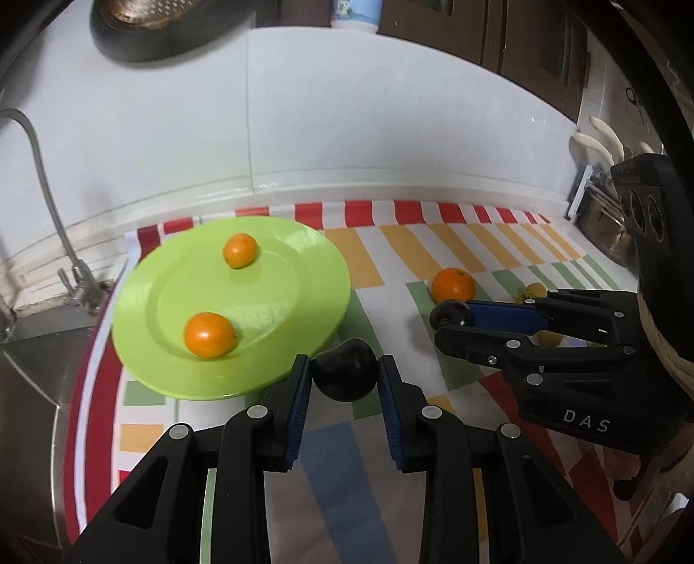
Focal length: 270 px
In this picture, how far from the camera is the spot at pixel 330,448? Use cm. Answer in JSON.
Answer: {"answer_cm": 14.0}
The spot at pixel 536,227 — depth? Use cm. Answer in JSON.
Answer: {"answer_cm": 40.3}
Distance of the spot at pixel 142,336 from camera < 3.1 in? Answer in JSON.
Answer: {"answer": false}
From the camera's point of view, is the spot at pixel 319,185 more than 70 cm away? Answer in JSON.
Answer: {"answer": false}
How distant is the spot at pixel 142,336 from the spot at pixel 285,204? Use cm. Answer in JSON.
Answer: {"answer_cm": 22.2}
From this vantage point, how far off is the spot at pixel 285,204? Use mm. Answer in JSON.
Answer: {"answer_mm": 310}
